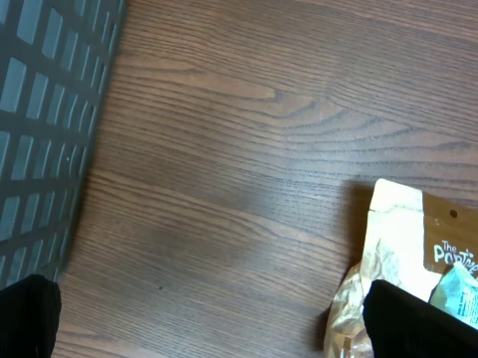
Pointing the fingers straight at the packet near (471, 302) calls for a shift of 19 centimeters right and 11 centimeters down.
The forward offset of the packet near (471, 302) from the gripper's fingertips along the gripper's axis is 10 centimeters.
